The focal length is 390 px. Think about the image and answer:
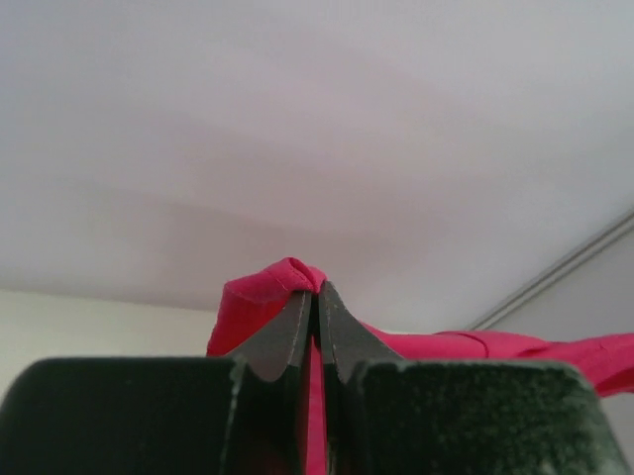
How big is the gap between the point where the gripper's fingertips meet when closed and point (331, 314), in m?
0.043

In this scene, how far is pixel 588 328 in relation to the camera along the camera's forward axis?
83.2 centimetres

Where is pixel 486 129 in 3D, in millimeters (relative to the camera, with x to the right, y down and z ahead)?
(250, -172, 578)

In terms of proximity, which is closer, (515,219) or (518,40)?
(518,40)

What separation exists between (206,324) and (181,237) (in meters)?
0.222

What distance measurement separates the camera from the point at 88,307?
681 mm

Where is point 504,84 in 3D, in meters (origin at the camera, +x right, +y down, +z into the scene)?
(0.254, -0.218, 0.528)

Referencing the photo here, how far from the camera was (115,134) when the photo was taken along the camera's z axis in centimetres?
46.6

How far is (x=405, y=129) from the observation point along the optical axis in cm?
55.0

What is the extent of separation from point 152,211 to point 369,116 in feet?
1.117

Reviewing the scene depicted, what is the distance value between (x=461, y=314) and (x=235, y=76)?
2.745ft

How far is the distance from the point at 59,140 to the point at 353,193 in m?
0.400

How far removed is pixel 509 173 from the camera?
0.659 m

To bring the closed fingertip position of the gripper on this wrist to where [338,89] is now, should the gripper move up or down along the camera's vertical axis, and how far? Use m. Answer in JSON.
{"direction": "up", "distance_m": 0.210}

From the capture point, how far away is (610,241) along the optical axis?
0.819m

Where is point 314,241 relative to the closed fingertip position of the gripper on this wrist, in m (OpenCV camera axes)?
(-0.008, -0.020, 0.543)

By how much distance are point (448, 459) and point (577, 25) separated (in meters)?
0.631

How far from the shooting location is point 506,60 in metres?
0.503

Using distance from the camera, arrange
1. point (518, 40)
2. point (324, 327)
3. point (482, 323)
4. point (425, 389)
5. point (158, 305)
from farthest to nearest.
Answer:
point (482, 323) > point (158, 305) > point (518, 40) > point (324, 327) > point (425, 389)

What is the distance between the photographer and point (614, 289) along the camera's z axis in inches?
31.57

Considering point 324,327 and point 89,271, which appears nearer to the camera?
point 324,327

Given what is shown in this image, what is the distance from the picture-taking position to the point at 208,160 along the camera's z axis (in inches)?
20.52

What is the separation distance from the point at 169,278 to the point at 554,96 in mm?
683

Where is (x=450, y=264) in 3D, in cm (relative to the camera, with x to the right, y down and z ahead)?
(28.1, 4.5, 83.5)

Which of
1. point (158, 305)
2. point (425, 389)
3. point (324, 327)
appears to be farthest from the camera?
point (158, 305)

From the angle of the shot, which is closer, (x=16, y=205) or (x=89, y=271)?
(x=16, y=205)

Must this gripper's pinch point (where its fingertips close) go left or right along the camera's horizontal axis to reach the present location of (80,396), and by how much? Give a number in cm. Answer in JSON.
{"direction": "left", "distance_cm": 1.8}
